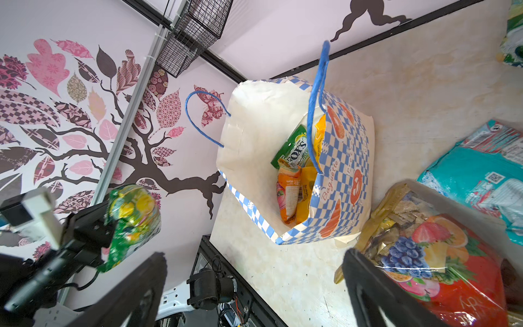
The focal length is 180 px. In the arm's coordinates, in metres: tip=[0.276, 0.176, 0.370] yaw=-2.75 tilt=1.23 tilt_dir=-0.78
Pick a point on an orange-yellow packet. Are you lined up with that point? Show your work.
Orange-yellow packet: pixel (287, 185)
Going straight down, the gripper lands at: (409, 280)
Error right in the picture ≈ -0.158 m
Error up in the picture ≈ 0.177 m
Picture right, in the arm's axes = (cos(yaw), sin(yaw)) = (cos(-2.75), sin(-2.75)) = (-0.924, -0.382)
Picture up, in the arm's axes = (-sin(yaw), cos(yaw)) = (0.382, -0.924)
Move = error right × picture right + error up × picture up = -0.158 × (-0.924, -0.382) + 0.177 × (0.382, -0.924) = (0.214, -0.103) m
New position = tip + move = (0.276, 0.176) + (0.214, -0.103) = (0.490, 0.073) m
Distance to move = √(0.214² + (-0.103)²) = 0.237 m
Lined up (within 0.02 m)? 0.237 ≥ 0.02, so no
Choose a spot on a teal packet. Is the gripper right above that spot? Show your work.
Teal packet: pixel (455, 173)
Going straight down, the gripper lands at: (409, 280)
Error right in the picture ≈ 0.102 m
Error up in the picture ≈ 0.129 m
Picture right, in the arm's axes = (cos(yaw), sin(yaw)) = (cos(-2.75), sin(-2.75)) = (-0.924, -0.382)
Picture up, in the arm's axes = (-sin(yaw), cos(yaw)) = (0.382, -0.924)
Move = error right × picture right + error up × picture up = 0.102 × (-0.924, -0.382) + 0.129 × (0.382, -0.924) = (-0.045, -0.158) m
New position = tip + move = (0.276, 0.176) + (-0.045, -0.158) = (0.231, 0.018) m
Distance to move = √((-0.045)² + (-0.158)²) = 0.164 m
Lined up (within 0.02 m)? 0.164 ≥ 0.02, so no
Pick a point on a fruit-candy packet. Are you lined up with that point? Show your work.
Fruit-candy packet: pixel (433, 256)
Going straight down, the gripper lands at: (409, 280)
Error right in the picture ≈ 0.039 m
Error up in the picture ≈ 0.025 m
Picture right, in the arm's axes = (cos(yaw), sin(yaw)) = (cos(-2.75), sin(-2.75)) = (-0.924, -0.382)
Picture up, in the arm's axes = (-sin(yaw), cos(yaw)) = (0.382, -0.924)
Move = error right × picture right + error up × picture up = 0.039 × (-0.924, -0.382) + 0.025 × (0.382, -0.924) = (-0.026, -0.038) m
New position = tip + move = (0.276, 0.176) + (-0.026, -0.038) = (0.250, 0.138) m
Distance to move = √((-0.026)² + (-0.038)²) = 0.046 m
Lined up (within 0.02 m)? 0.046 ≥ 0.02, so no
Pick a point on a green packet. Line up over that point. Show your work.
Green packet: pixel (293, 151)
Going straight down, the gripper lands at: (409, 280)
Error right in the picture ≈ -0.165 m
Error up in the picture ≈ 0.294 m
Picture right, in the arm's axes = (cos(yaw), sin(yaw)) = (cos(-2.75), sin(-2.75)) = (-0.924, -0.382)
Picture up, in the arm's axes = (-sin(yaw), cos(yaw)) = (0.382, -0.924)
Move = error right × picture right + error up × picture up = -0.165 × (-0.924, -0.382) + 0.294 × (0.382, -0.924) = (0.265, -0.209) m
New position = tip + move = (0.276, 0.176) + (0.265, -0.209) = (0.541, -0.033) m
Distance to move = √(0.265² + (-0.209)²) = 0.337 m
Lined up already (within 0.02 m)? 0.337 ≥ 0.02, so no
